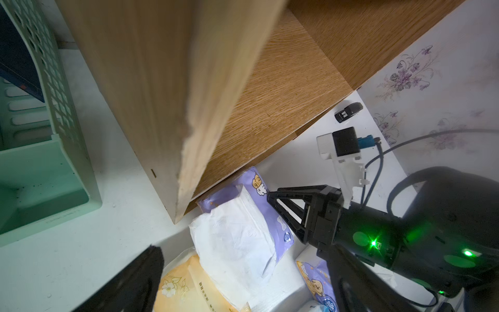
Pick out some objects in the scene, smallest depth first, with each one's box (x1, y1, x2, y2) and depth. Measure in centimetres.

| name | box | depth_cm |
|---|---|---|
| yellow tissue pack | [154, 255, 238, 312] | 21.7 |
| wooden shelf | [193, 10, 353, 198] | 23.7 |

